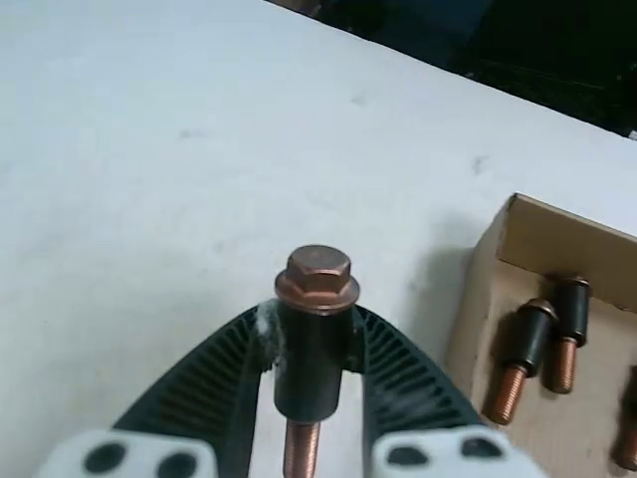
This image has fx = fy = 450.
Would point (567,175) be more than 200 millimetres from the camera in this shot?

Yes.

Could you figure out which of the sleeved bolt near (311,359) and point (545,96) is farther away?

Farther: point (545,96)

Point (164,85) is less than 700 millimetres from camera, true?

Yes.

